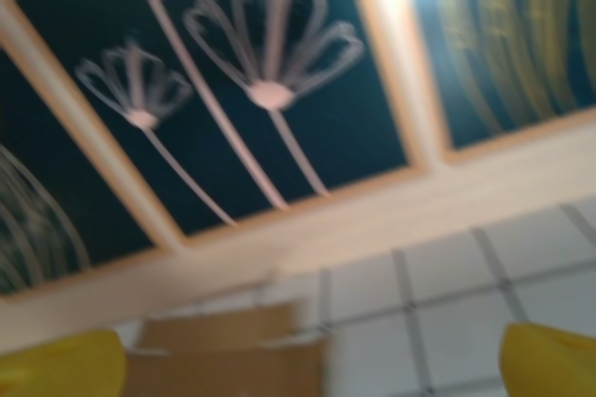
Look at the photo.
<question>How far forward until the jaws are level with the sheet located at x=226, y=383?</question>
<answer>0.241 meters</answer>
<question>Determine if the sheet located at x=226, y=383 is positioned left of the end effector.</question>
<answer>yes</answer>
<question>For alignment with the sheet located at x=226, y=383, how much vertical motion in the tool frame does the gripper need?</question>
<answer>0.313 meters down</answer>
